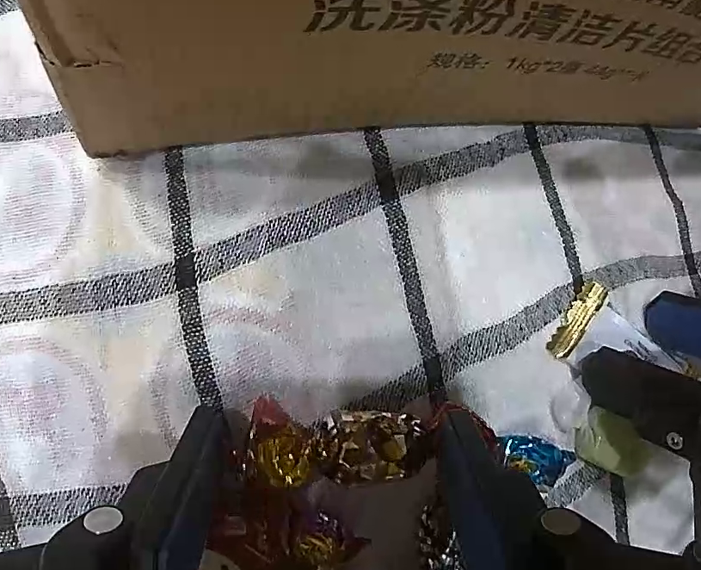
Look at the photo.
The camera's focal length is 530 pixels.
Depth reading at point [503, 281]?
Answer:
14.9 cm
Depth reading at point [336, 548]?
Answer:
11.6 cm
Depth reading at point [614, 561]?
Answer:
6.6 cm
